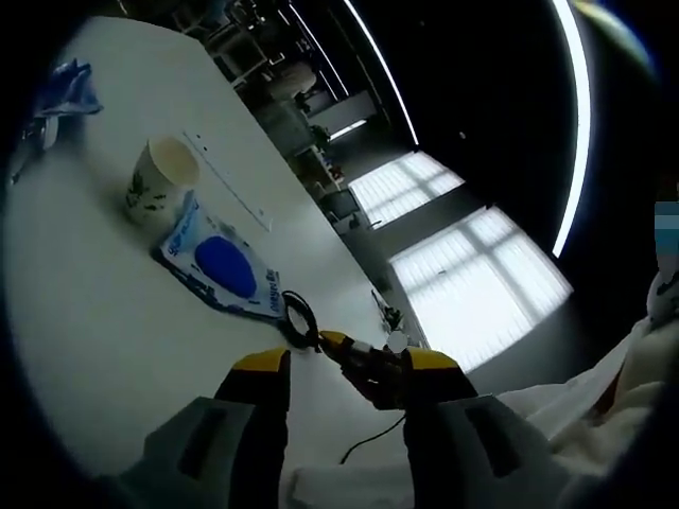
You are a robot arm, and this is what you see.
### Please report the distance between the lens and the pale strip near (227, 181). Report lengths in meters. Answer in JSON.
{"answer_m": 0.39}

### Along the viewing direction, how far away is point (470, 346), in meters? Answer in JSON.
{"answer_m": 1.85}

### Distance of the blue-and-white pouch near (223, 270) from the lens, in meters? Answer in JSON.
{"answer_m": 0.26}

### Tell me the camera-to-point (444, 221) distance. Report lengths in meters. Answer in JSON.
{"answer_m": 2.94}

